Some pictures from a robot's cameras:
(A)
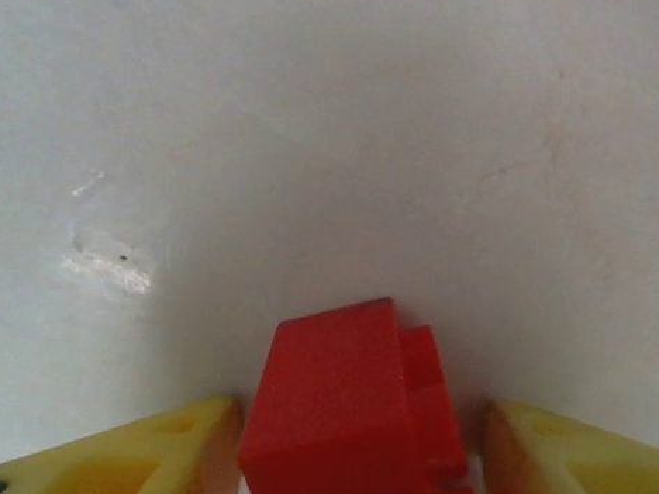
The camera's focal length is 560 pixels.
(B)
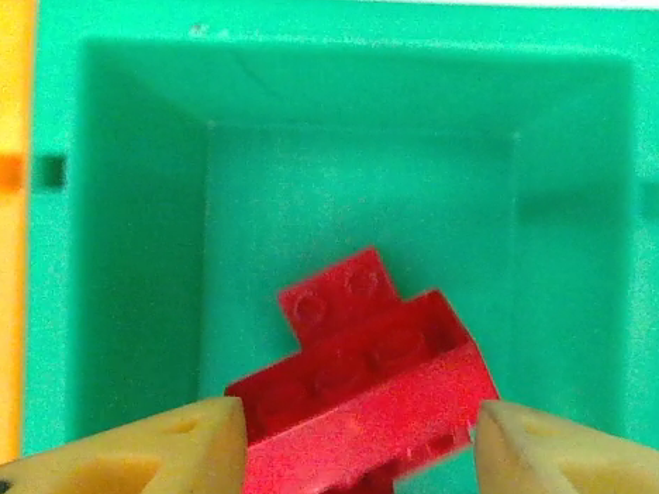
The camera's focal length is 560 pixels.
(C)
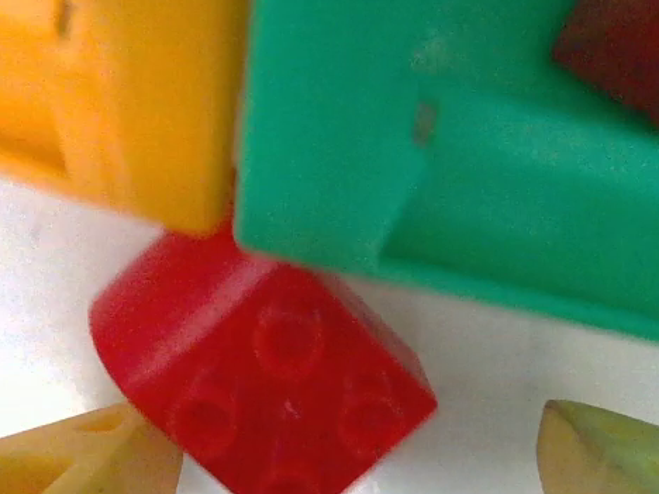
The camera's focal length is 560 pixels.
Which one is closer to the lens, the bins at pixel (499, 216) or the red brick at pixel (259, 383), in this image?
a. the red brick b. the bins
b
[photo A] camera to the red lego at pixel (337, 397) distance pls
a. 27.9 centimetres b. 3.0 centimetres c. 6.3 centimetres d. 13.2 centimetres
c
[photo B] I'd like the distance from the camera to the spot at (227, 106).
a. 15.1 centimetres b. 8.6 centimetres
a
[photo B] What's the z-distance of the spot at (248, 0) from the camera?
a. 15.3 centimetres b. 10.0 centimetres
b
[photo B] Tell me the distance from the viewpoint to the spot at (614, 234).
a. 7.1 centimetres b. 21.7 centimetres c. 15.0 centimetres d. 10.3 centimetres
d
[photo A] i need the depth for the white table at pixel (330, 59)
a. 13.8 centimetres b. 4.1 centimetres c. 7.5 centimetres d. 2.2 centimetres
c
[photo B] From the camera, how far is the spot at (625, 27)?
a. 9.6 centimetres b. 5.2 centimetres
a
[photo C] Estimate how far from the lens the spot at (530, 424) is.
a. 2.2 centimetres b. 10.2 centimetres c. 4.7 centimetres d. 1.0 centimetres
b
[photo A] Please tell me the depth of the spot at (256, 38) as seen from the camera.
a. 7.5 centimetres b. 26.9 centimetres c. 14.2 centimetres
a
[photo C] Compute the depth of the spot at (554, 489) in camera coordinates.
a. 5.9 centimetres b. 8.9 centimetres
b
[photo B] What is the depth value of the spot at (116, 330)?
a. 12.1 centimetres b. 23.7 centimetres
a
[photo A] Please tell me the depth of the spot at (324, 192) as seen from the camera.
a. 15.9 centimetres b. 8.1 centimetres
b
